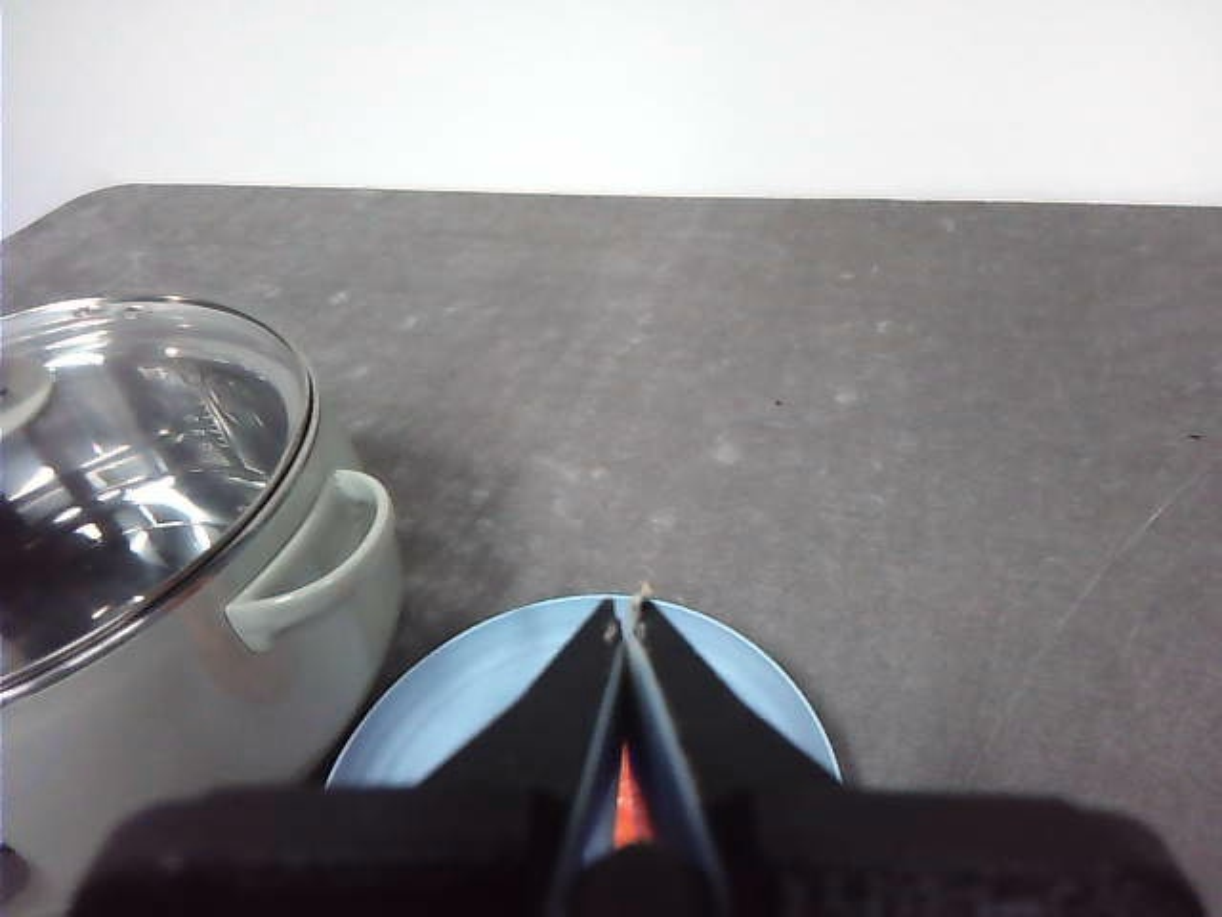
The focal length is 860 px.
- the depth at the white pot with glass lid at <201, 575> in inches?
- 11.1 inches
